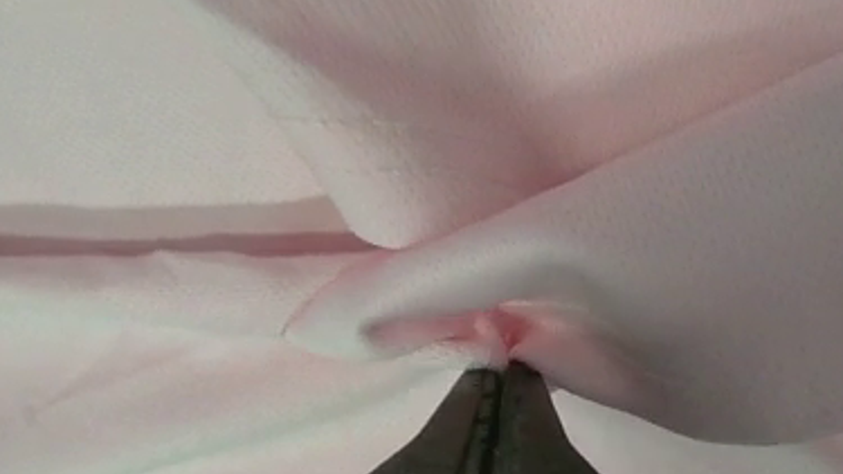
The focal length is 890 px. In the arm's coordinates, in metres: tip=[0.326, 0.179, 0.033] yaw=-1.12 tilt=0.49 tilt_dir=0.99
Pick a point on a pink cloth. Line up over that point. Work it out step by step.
Pink cloth: pixel (769, 90)
Where the gripper would land: (534, 330)
Error right in the picture ≈ 0.038 m
Error up in the picture ≈ 0.048 m
Picture right, in the arm's axes = (cos(yaw), sin(yaw)) = (cos(-1.12), sin(-1.12)) = (0.436, -0.900)
Picture up, in the arm's axes = (-sin(yaw), cos(yaw)) = (0.900, 0.436)
Move = error right × picture right + error up × picture up = 0.038 × (0.436, -0.900) + 0.048 × (0.900, 0.436) = (0.060, -0.013) m
Target = tip + move = (0.326, 0.179) + (0.060, -0.013) = (0.386, 0.166) m
Length of the move = √(0.060² + (-0.013)²) = 0.061 m
Lined up before the move (within 0.02 m)? 0.061 ≥ 0.02, so no
